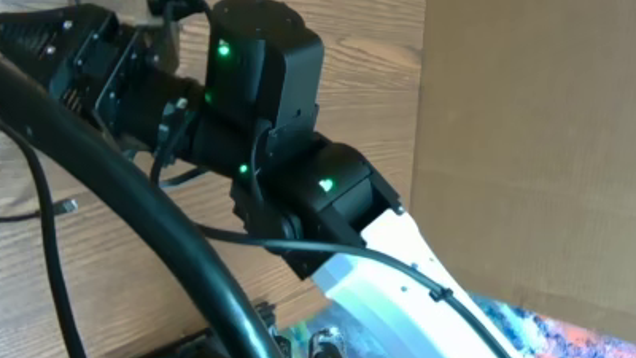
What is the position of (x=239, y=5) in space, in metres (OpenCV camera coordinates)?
(-0.049, -0.107, 0.318)

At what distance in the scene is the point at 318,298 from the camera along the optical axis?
82.8 centimetres

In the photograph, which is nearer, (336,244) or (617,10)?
(336,244)

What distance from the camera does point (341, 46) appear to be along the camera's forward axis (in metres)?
0.768

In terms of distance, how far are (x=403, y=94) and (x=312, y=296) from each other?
0.392 meters

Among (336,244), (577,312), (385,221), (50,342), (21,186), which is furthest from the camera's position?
(577,312)

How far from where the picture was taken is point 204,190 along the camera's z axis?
0.607m

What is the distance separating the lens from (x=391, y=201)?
1.147ft

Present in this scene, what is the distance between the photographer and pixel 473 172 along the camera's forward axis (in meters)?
0.939

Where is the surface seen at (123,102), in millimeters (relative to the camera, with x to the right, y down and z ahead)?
(-132, -52, 348)

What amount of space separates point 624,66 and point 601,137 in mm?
110

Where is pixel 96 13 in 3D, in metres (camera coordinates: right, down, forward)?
(-0.144, -0.107, 0.332)

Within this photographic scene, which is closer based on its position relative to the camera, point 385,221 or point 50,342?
point 385,221

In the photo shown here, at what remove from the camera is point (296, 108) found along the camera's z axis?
32.4 centimetres

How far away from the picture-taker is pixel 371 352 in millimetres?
1154

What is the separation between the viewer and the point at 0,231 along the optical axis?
0.436 meters

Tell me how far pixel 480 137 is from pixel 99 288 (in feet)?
2.221

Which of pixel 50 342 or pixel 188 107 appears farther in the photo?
pixel 50 342

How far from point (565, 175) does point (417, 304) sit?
63.5 centimetres

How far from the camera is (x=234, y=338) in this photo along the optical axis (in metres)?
0.067

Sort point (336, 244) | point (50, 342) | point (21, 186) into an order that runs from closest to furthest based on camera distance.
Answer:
point (336, 244), point (21, 186), point (50, 342)

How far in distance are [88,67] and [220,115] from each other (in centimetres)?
8.9

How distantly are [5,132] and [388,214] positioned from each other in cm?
32.7
